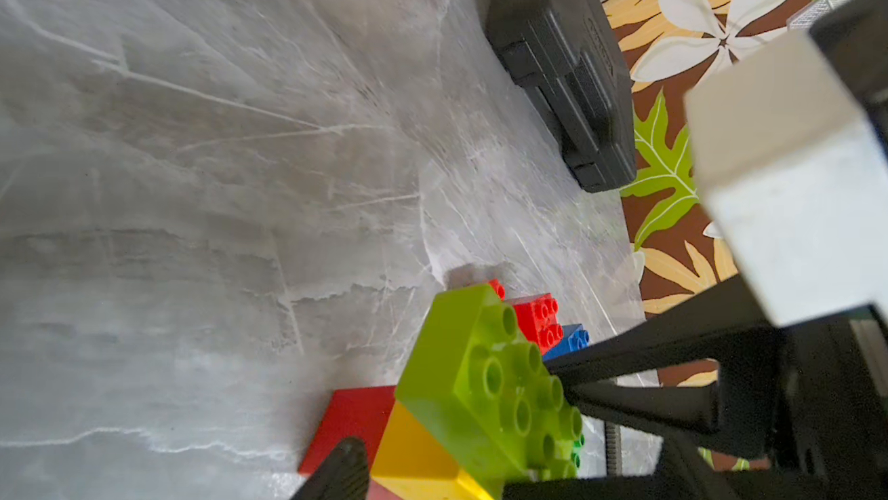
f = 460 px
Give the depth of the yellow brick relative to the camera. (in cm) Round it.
Approximately 14 cm.
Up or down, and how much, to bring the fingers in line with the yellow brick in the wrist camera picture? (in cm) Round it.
Down 4 cm.
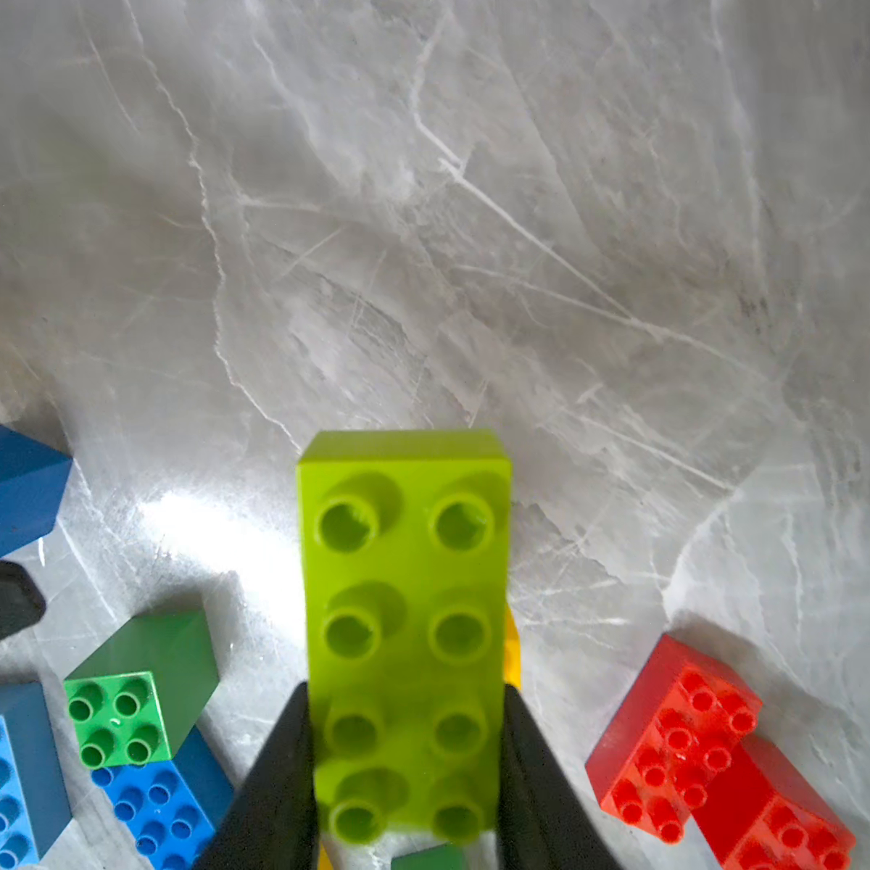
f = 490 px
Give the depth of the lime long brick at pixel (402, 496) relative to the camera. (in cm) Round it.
Approximately 7 cm.
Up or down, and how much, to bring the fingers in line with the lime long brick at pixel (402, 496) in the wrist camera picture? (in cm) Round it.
Up 5 cm.
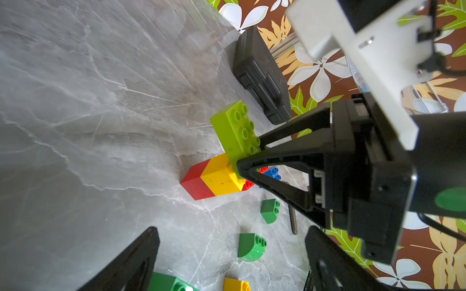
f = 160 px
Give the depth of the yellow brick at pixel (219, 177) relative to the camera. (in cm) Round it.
Approximately 18 cm.
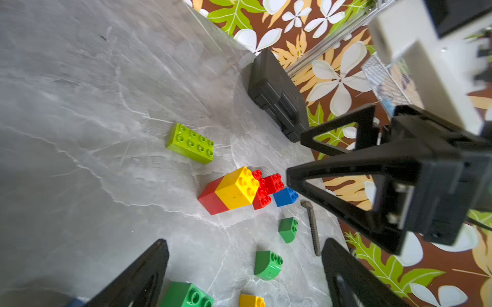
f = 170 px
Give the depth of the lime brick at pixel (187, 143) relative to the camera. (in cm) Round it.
Approximately 23 cm.
